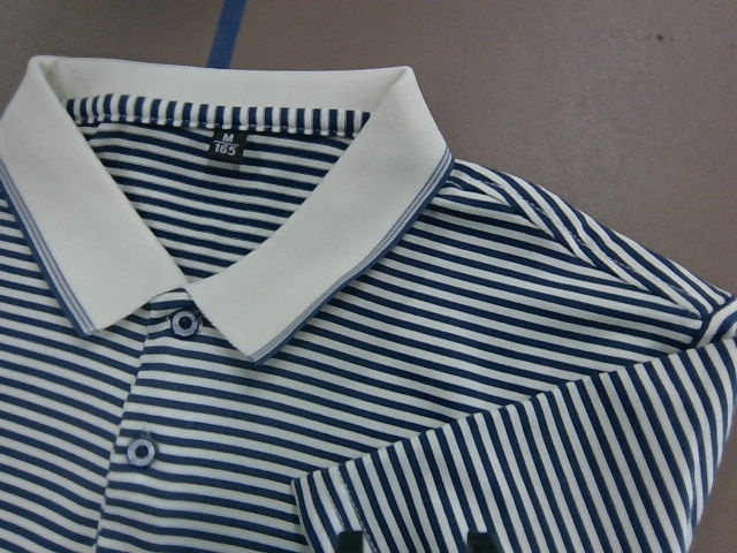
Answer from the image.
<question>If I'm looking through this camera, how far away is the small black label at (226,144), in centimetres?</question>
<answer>22.2 cm</answer>
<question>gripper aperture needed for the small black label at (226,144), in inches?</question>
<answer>0.5 in</answer>
